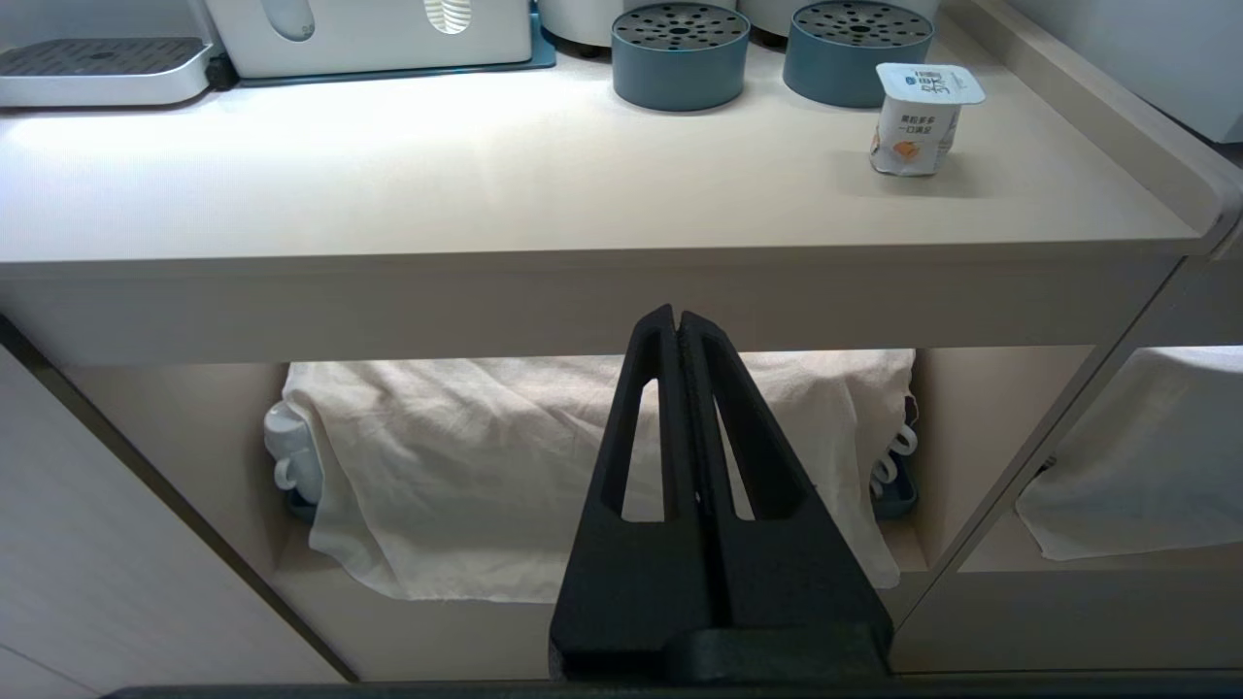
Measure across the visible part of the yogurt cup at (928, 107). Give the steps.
Actual size ≈ 7.3 cm
Endpoints: (924, 174), (931, 65)
Size in pixels = √((931 - 924)² + (174 - 65)²) = 109 px
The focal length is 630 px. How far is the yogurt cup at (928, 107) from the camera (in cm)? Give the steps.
Depth = focal length × actual size / size in pixels = 630 × 7.3 / 109 = 42.2 cm
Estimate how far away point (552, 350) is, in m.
0.464
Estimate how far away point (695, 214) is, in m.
0.427
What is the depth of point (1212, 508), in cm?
78.6
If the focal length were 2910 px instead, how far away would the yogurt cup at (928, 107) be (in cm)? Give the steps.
Depth = focal length × actual size / size in pixels = 2910 × 7.3 / 109 = 194.9 cm
